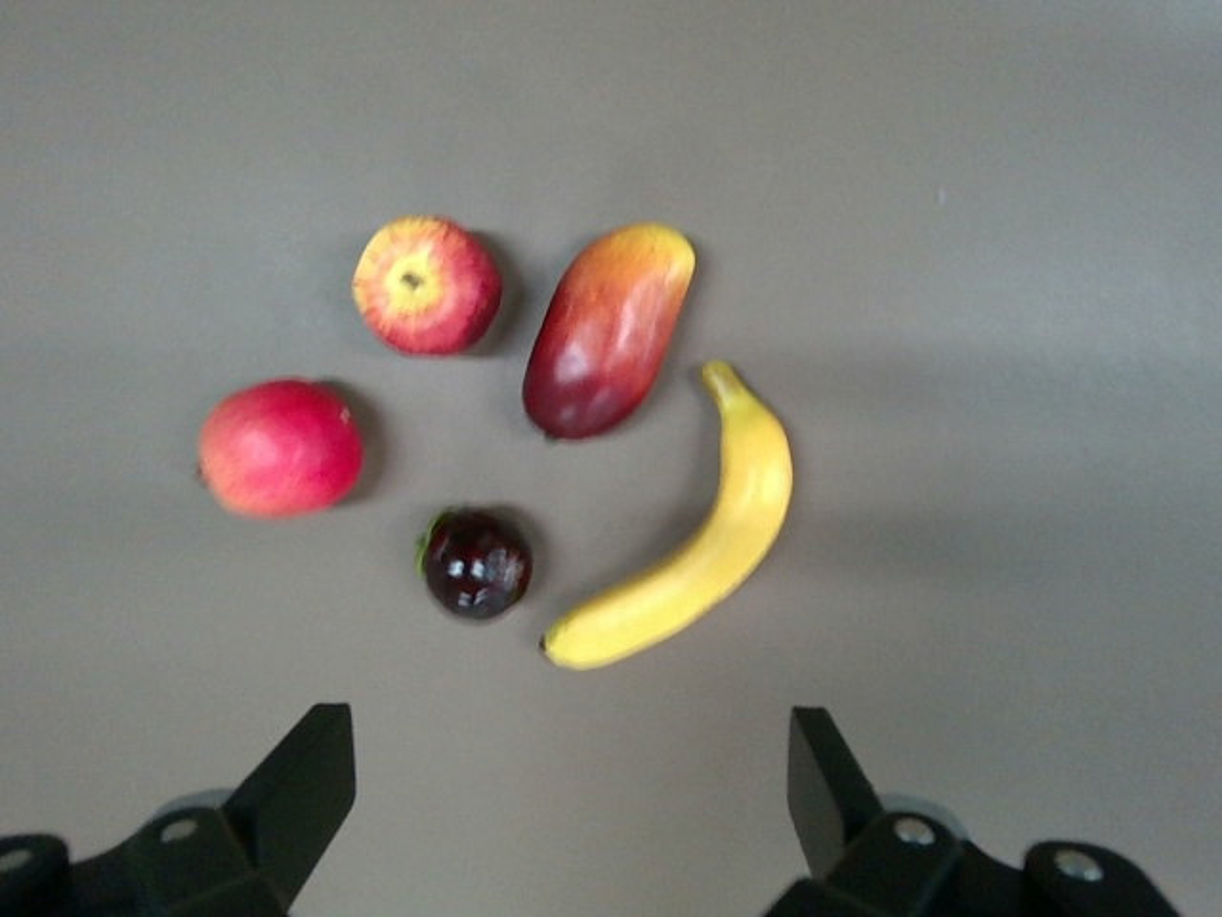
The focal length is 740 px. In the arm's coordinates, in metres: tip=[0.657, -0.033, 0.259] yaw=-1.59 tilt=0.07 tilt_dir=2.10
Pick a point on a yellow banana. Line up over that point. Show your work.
Yellow banana: at (695, 547)
Spot straight below the gripper: (627, 516)
Offset right in the picture ≈ 0.038 m
Offset up in the picture ≈ -0.011 m
Picture right, in the arm's axes = (cos(yaw), sin(yaw)) = (cos(-1.59), sin(-1.59)) = (-0.019, -1.000)
Picture up, in the arm's axes = (-sin(yaw), cos(yaw)) = (1.000, -0.019)
Move = offset right * picture right + offset up * picture up = 0.038 * (-0.019, -1.000) + (-0.011) * (1.000, -0.019) = (-0.012, -0.038) m
Goal = tip + move = (0.657, -0.033) + (-0.012, -0.038) = (0.645, -0.071) m
Length of the move = sqrt((-0.012)^2 + (-0.038)^2) = 0.040 m
Lined up before moving (within 0.02 m)? 0.040 >= 0.02, so no
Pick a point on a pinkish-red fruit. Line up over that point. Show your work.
Pinkish-red fruit: at (279, 447)
Spot straight below the gripper: (627, 516)
Offset right in the picture ≈ -0.172 m
Offset up in the picture ≈ 0.048 m
Picture right, in the arm's axes = (cos(yaw), sin(yaw)) = (cos(-1.59), sin(-1.59)) = (-0.019, -1.000)
Picture up, in the arm's axes = (-sin(yaw), cos(yaw)) = (1.000, -0.019)
Move = offset right * picture right + offset up * picture up = -0.172 * (-0.019, -1.000) + 0.048 * (1.000, -0.019) = (0.051, 0.171) m
Goal = tip + move = (0.657, -0.033) + (0.051, 0.171) = (0.708, 0.138) m
Length of the move = sqrt(0.051^2 + 0.171^2) = 0.178 m
Lined up before moving (within 0.02 m)? 0.178 >= 0.02, so no
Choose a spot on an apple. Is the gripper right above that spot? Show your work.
Apple: at (426, 283)
Spot straight below the gripper: (627, 516)
Offset right in the picture ≈ -0.090 m
Offset up in the picture ≈ 0.126 m
Picture right, in the arm's axes = (cos(yaw), sin(yaw)) = (cos(-1.59), sin(-1.59)) = (-0.019, -1.000)
Picture up, in the arm's axes = (-sin(yaw), cos(yaw)) = (1.000, -0.019)
Move = offset right * picture right + offset up * picture up = -0.090 * (-0.019, -1.000) + 0.126 * (1.000, -0.019) = (0.128, 0.088) m
Goal = tip + move = (0.657, -0.033) + (0.128, 0.088) = (0.785, 0.055) m
Length of the move = sqrt(0.128^2 + 0.088^2) = 0.155 m
Lined up (within 0.02 m)? 0.155 >= 0.02, so no
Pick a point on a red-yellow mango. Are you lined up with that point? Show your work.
Red-yellow mango: at (606, 329)
Spot straight below the gripper: (627, 516)
Offset right in the picture ≈ -0.006 m
Offset up in the picture ≈ 0.103 m
Picture right, in the arm's axes = (cos(yaw), sin(yaw)) = (cos(-1.59), sin(-1.59)) = (-0.019, -1.000)
Picture up, in the arm's axes = (-sin(yaw), cos(yaw)) = (1.000, -0.019)
Move = offset right * picture right + offset up * picture up = -0.006 * (-0.019, -1.000) + 0.103 * (1.000, -0.019) = (0.103, 0.004) m
Goal = tip + move = (0.657, -0.033) + (0.103, 0.004) = (0.760, -0.029) m
Length of the move = sqrt(0.103^2 + 0.004^2) = 0.103 m
Lined up (within 0.02 m)? 0.103 >= 0.02, so no
